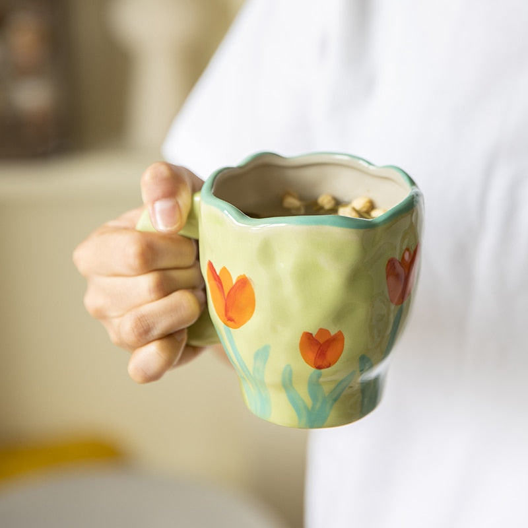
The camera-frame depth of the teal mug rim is 414 mm.
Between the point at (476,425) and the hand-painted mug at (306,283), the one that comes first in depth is the hand-painted mug at (306,283).
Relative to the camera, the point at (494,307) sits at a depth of 572 mm.
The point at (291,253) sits 421 mm from the camera.
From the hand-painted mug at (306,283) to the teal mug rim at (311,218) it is 27 mm.
